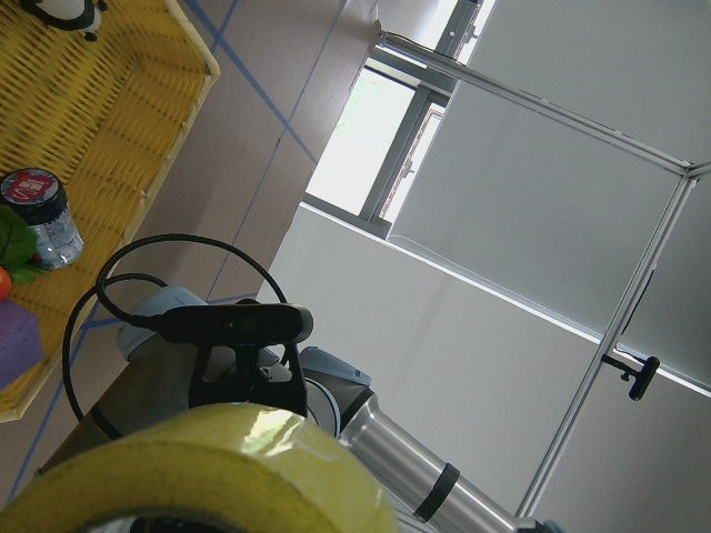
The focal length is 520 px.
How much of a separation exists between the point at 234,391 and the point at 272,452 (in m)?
0.175

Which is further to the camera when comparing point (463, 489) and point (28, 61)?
point (463, 489)

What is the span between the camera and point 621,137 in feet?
4.319

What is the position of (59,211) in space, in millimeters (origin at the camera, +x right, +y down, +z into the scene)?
(-247, -48, 429)

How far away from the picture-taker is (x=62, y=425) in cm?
71.3

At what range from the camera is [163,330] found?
0.971 feet

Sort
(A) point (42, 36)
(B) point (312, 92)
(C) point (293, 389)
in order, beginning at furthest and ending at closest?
1. (B) point (312, 92)
2. (A) point (42, 36)
3. (C) point (293, 389)

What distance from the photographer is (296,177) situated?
128.8 centimetres

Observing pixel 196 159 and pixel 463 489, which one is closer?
pixel 463 489

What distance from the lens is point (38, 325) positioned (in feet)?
1.480

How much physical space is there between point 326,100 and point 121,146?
0.787 metres

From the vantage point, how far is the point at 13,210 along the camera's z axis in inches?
15.93

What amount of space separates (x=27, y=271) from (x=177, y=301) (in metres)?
0.142

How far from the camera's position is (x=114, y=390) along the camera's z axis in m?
0.358

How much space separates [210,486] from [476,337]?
2546 mm

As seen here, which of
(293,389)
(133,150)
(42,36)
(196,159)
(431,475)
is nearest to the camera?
(293,389)

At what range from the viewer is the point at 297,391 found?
0.987 ft

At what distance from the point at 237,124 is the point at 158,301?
0.480 m

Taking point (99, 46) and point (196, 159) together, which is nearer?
point (99, 46)

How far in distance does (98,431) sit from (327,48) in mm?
915

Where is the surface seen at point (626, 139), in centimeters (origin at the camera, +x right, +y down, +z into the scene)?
(69.0, -33.0, 131.4)

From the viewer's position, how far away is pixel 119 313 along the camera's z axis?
0.328 meters

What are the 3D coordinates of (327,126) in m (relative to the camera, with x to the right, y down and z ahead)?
(-0.074, -0.371, 1.341)
